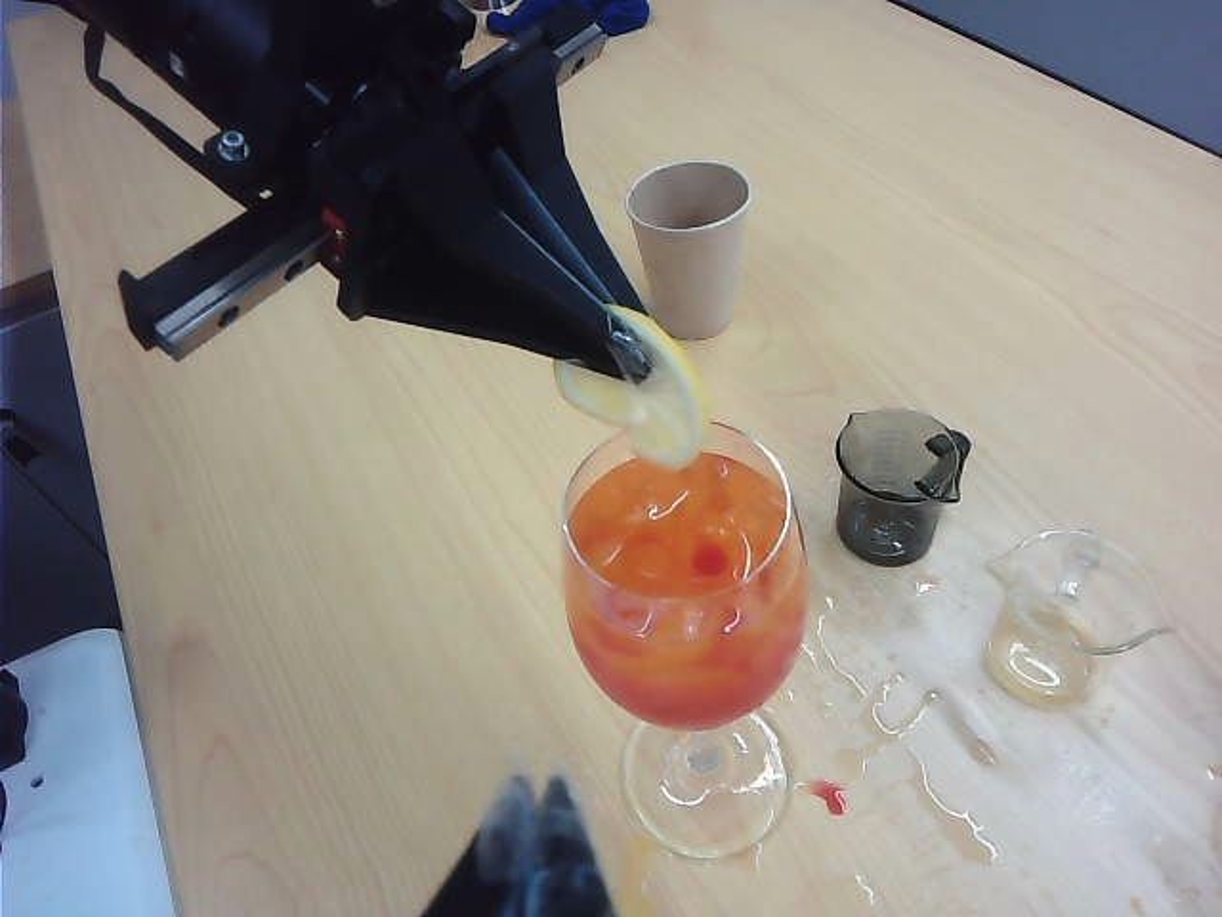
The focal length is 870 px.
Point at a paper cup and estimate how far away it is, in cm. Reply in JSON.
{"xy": [684, 205], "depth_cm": 55.8}
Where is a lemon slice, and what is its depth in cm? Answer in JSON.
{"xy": [663, 409], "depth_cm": 23.7}
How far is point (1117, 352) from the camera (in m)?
0.530
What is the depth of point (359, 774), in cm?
41.0
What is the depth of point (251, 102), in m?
0.208
